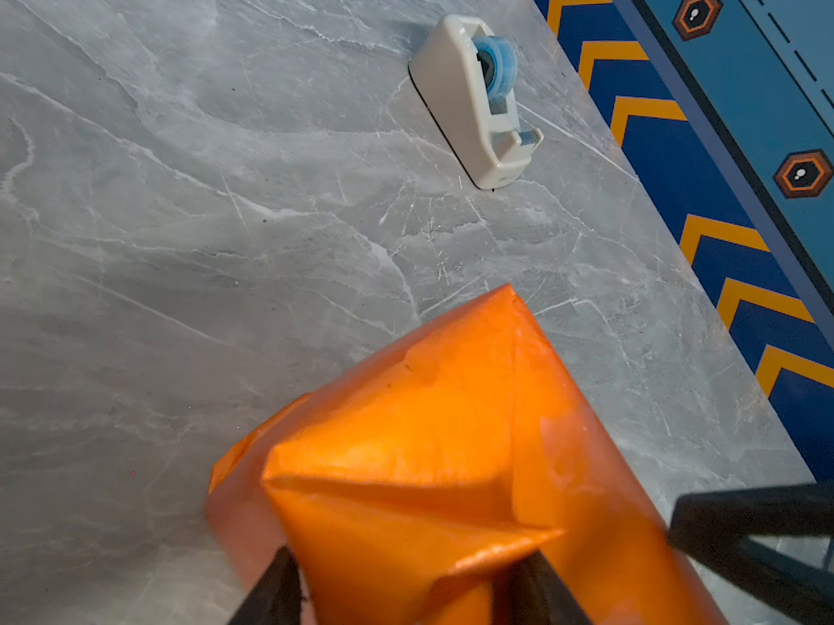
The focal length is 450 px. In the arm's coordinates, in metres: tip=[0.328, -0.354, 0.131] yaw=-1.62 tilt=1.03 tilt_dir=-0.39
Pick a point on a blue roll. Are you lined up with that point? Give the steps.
Blue roll: pixel (498, 65)
Where the gripper would land, going straight down: (403, 575)
Error right in the image ≈ 0.111 m
Error up in the image ≈ 0.304 m
Image right, in the arm's axes = (cos(yaw), sin(yaw)) = (cos(-1.62), sin(-1.62)) = (-0.049, -0.999)
Image up, in the arm's axes = (-sin(yaw), cos(yaw)) = (0.999, -0.049)
Move = error right · image right + error up · image up = 0.111 · (-0.049, -0.999) + 0.304 · (0.999, -0.049) = (0.298, -0.126) m
Target = tip + move = (0.328, -0.354) + (0.298, -0.126) = (0.626, -0.480) m
Distance to move = √(0.298² + (-0.126)²) = 0.324 m
Lined up (within 0.02 m)? 0.324 ≥ 0.02, so no
